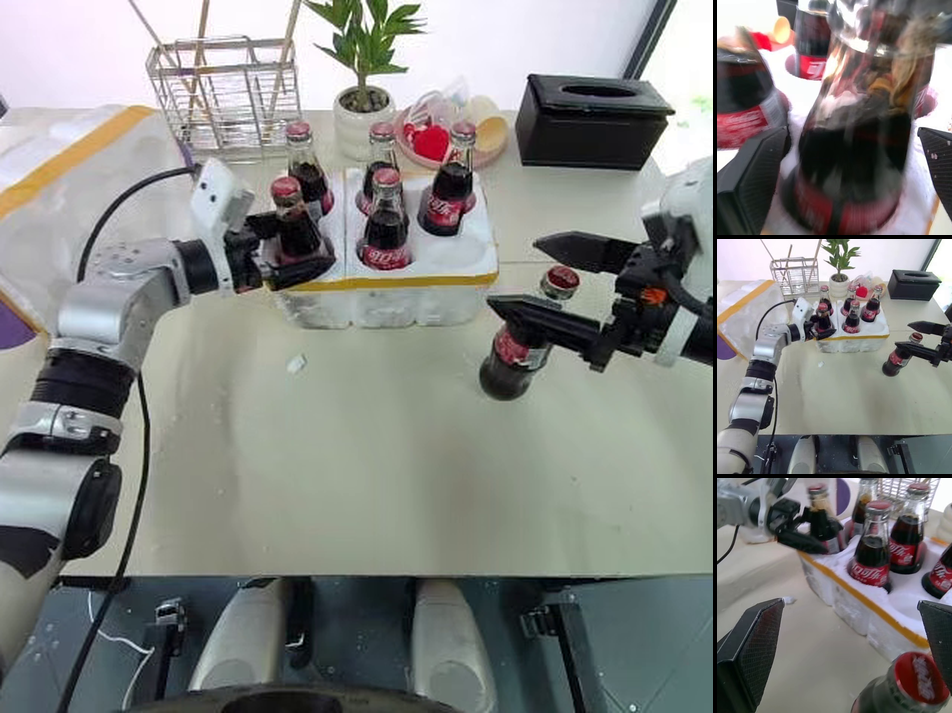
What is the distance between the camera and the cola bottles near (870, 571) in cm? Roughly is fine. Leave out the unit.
24

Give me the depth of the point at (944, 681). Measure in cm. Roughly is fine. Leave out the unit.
9

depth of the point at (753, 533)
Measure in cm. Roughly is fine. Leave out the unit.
46

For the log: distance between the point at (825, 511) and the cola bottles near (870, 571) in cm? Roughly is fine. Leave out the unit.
11

